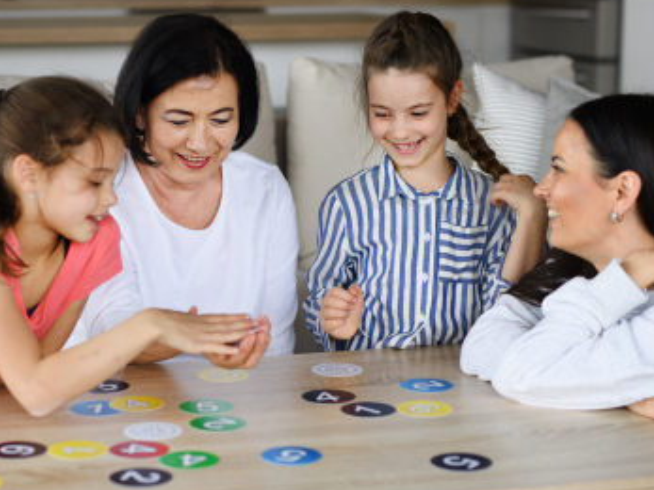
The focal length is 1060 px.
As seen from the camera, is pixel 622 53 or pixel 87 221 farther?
pixel 622 53

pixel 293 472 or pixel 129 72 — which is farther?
pixel 129 72

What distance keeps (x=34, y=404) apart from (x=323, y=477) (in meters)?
0.38

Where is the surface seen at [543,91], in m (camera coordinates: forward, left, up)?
(3.07, -0.61, 0.44)

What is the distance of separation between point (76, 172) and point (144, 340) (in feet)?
0.81

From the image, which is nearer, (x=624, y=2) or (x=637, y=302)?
(x=637, y=302)

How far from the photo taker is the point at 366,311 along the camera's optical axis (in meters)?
1.80

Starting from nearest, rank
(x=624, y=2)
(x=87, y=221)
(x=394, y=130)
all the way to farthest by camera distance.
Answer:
(x=87, y=221) → (x=394, y=130) → (x=624, y=2)

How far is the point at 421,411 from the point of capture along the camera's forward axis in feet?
4.24

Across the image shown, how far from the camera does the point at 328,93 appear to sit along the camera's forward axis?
2.91 m

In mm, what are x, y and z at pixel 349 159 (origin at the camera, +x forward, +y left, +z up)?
(2920, -61, 235)

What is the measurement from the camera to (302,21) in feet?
11.4

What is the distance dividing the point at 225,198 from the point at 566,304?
77 cm

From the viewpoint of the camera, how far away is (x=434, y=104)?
5.56ft

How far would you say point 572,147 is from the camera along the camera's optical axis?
1496 millimetres

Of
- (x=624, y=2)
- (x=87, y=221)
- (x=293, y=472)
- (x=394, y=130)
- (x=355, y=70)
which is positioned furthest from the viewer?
(x=624, y=2)

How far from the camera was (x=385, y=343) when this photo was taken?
177 centimetres

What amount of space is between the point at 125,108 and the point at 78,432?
0.70 metres

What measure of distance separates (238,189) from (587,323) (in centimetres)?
81

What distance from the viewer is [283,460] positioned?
1113 millimetres

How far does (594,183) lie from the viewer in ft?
4.84

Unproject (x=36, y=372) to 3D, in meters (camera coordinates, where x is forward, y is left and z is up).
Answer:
(1.24, 0.34, -0.15)

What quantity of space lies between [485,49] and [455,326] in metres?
4.20
